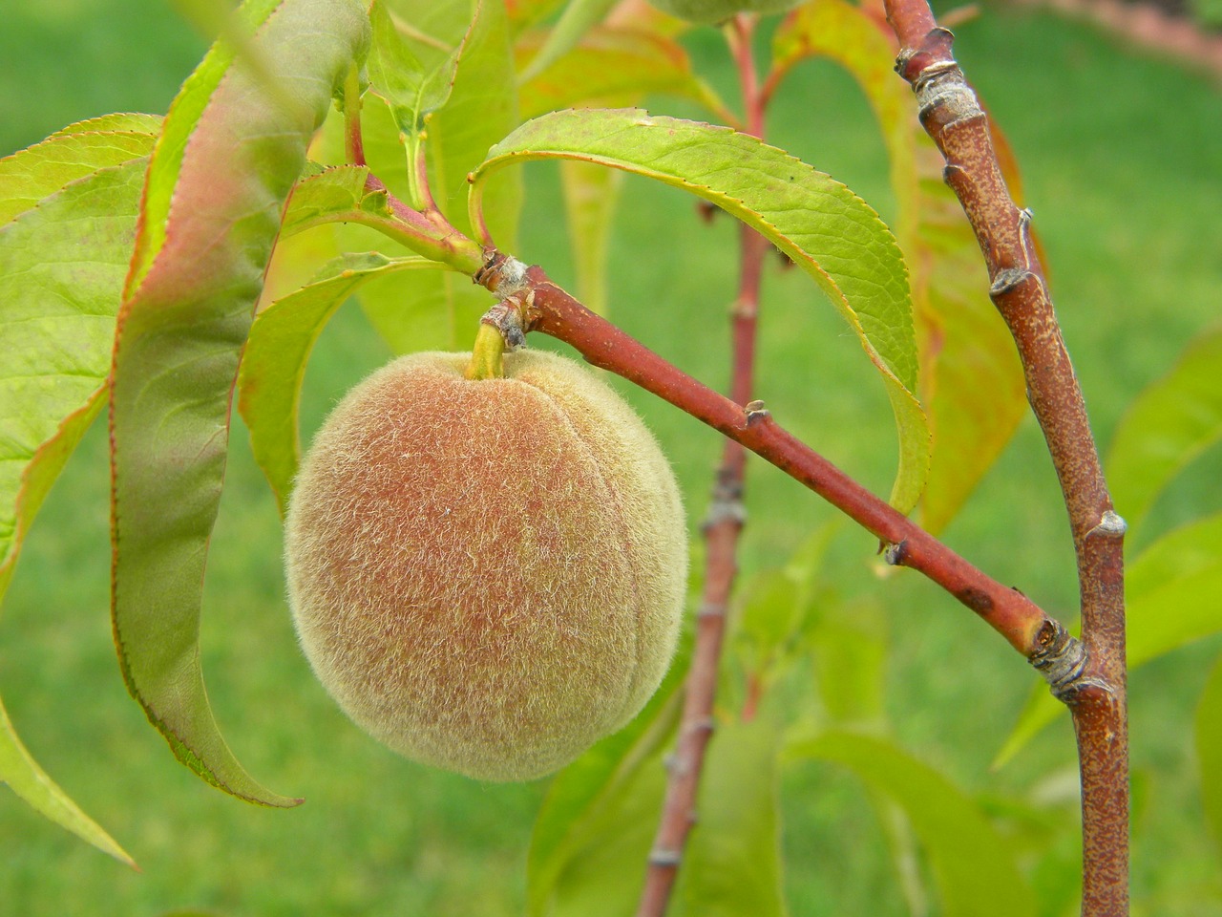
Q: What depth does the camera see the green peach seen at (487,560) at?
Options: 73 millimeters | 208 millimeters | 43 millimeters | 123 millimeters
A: 208 millimeters
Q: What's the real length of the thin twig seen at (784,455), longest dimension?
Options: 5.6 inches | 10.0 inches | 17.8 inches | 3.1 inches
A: 3.1 inches
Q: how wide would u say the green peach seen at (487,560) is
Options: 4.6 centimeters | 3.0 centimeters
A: 4.6 centimeters
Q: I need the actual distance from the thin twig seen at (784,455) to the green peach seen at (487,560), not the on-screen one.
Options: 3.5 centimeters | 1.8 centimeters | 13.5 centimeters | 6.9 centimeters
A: 3.5 centimeters
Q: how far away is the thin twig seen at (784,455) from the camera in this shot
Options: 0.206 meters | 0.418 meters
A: 0.206 meters
